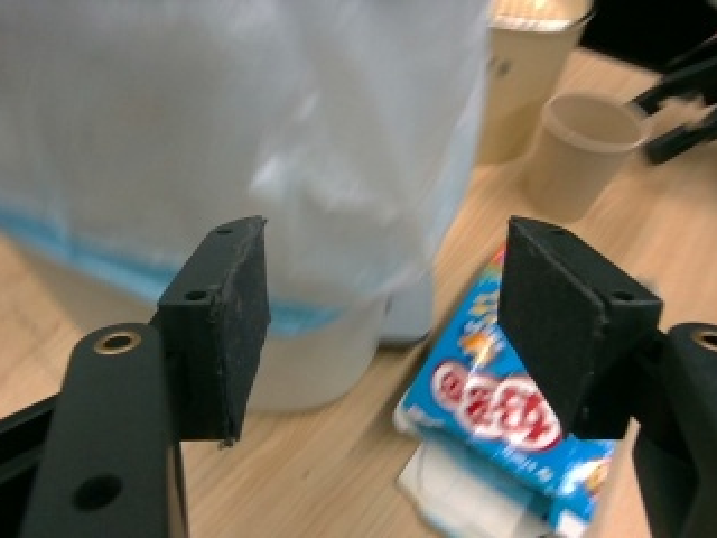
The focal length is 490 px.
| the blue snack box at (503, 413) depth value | 27 centimeters |
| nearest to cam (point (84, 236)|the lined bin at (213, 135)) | the lined bin at (213, 135) |
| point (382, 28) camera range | 11 centimeters |
